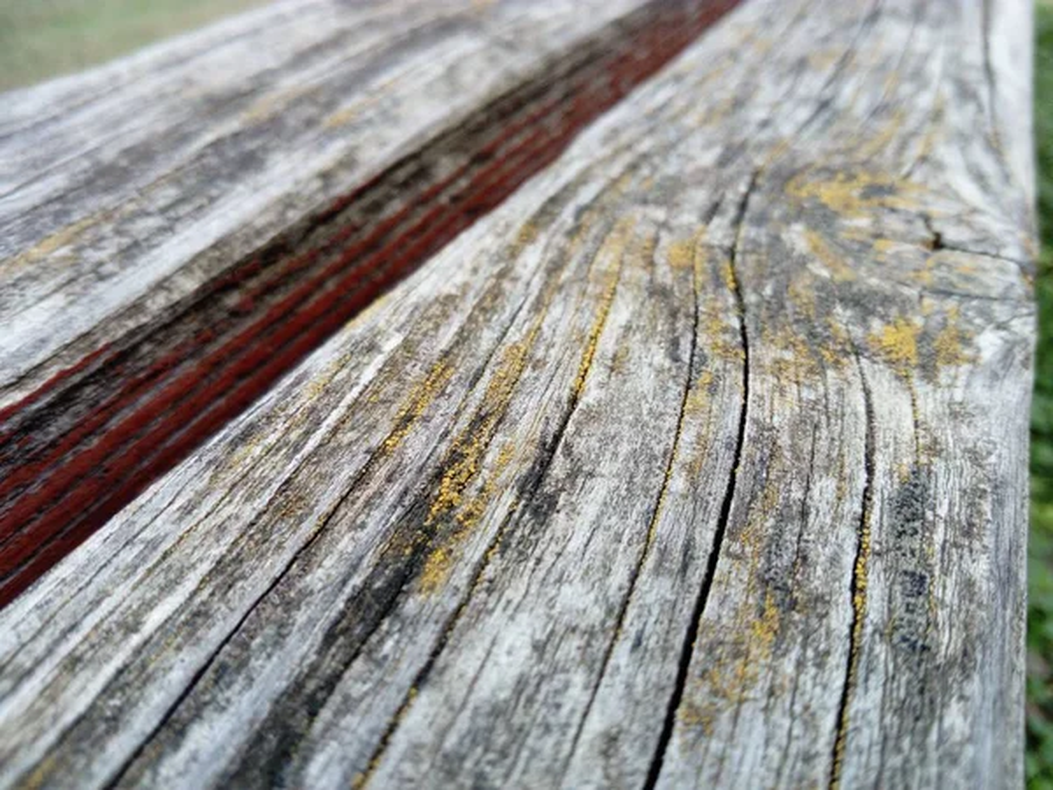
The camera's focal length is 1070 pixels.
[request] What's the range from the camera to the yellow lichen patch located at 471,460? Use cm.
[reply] 16.6 centimeters, roughly.
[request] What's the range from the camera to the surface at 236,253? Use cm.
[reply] 20.3 centimeters, roughly.
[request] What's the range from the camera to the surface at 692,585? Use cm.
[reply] 14.9 centimeters, roughly.
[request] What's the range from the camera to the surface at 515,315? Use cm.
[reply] 19.6 centimeters, roughly.
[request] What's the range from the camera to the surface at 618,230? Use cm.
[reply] 22.4 centimeters, roughly.
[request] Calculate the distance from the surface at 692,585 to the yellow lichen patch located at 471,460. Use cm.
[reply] That's roughly 4.0 centimeters.
